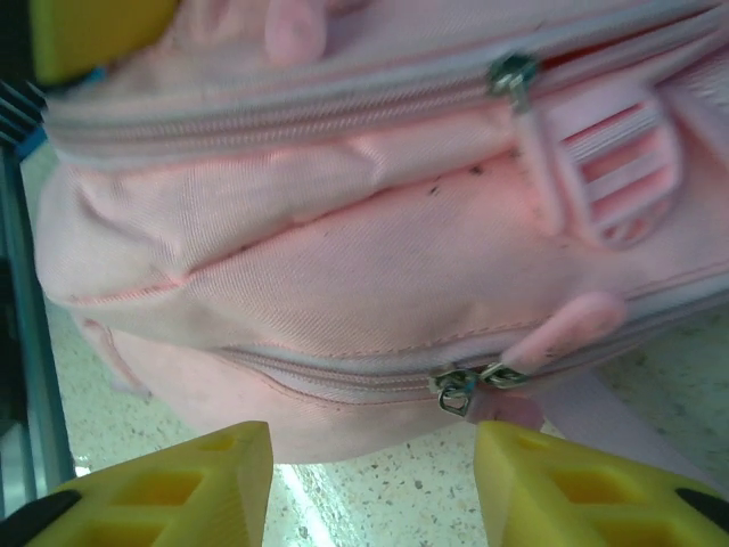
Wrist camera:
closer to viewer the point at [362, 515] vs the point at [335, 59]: the point at [335, 59]
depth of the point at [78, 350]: 34.1cm
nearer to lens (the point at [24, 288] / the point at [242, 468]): the point at [242, 468]
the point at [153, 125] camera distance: 10.6cm
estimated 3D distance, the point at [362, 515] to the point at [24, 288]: 38.4cm
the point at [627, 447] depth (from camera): 17.0cm
